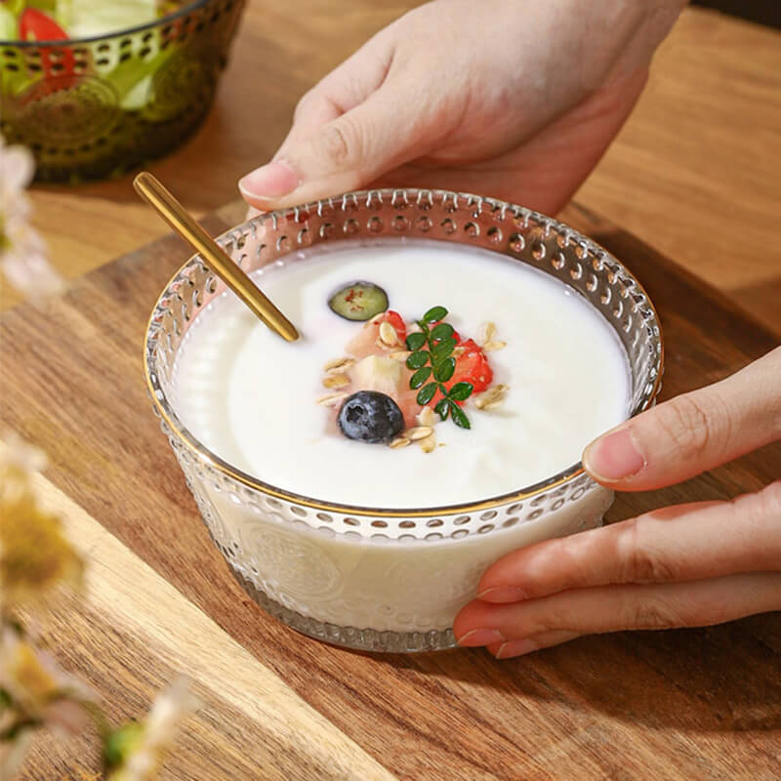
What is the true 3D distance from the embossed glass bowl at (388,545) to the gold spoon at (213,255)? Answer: 9.8cm
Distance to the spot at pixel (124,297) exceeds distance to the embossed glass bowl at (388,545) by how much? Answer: 13.8cm
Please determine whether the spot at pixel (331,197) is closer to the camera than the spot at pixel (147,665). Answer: no
